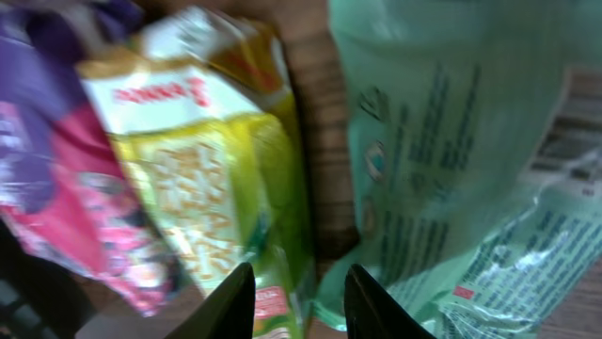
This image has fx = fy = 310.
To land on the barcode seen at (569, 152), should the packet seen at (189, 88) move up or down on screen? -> down
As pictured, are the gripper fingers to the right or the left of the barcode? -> left
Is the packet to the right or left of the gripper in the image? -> left
